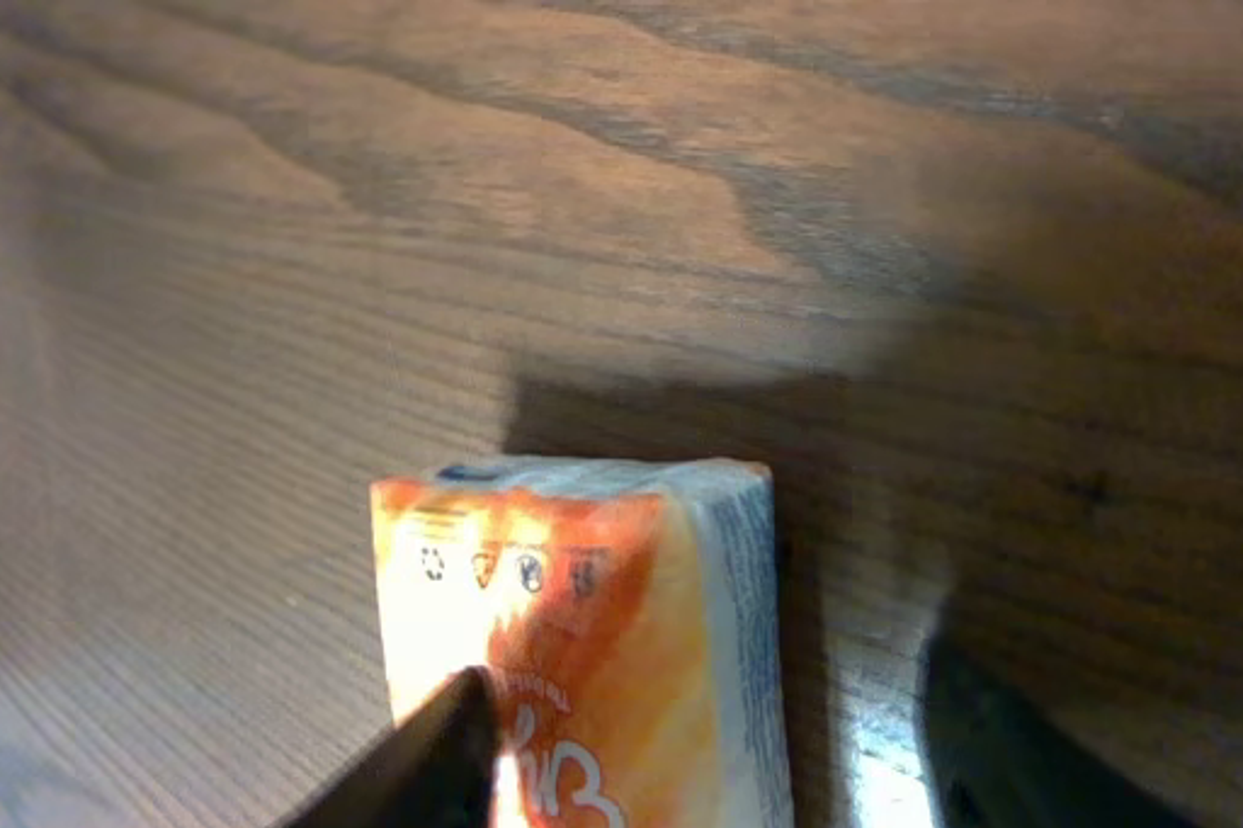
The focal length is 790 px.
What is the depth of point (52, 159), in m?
0.20
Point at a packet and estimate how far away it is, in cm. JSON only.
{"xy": [576, 571], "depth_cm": 8.7}
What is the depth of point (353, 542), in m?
0.15
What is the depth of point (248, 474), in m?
0.17
